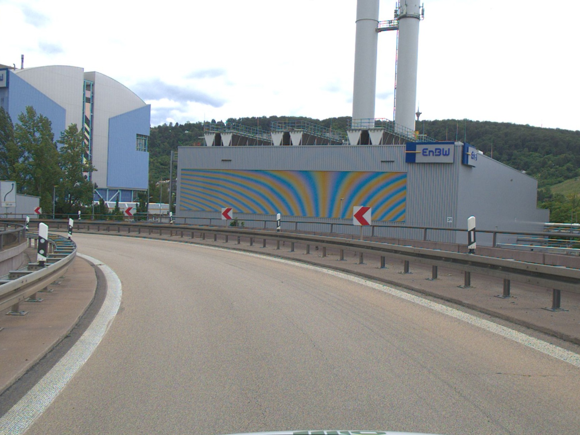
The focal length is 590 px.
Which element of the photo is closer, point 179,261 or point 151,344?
point 151,344

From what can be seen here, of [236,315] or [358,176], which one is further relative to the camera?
[358,176]

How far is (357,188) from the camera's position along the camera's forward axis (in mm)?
63369

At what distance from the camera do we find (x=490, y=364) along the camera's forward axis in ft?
18.7

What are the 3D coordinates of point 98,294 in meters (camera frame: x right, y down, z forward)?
(-3.86, 1.47, 11.92)

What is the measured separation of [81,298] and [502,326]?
24.3ft

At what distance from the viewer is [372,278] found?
13.3 metres

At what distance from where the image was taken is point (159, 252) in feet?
80.5

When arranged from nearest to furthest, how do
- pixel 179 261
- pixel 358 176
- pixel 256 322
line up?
pixel 256 322, pixel 179 261, pixel 358 176

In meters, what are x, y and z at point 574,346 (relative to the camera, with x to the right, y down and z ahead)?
(3.13, 1.36, 6.36)

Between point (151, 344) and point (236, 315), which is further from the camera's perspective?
point (236, 315)

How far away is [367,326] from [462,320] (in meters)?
1.37

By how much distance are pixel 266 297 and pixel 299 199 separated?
2214 inches

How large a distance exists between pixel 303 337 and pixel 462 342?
1.92 meters

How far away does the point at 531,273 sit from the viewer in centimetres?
861

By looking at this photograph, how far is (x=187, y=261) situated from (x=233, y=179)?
5229 centimetres

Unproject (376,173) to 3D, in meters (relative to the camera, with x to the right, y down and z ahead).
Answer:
(9.28, -4.54, 62.39)

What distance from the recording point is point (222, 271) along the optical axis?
1607 cm

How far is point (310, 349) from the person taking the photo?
22.1 feet

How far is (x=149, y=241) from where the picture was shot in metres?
31.2

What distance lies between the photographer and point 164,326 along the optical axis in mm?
8362

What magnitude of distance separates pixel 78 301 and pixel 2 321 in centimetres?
223

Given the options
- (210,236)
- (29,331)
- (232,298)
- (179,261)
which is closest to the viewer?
(29,331)
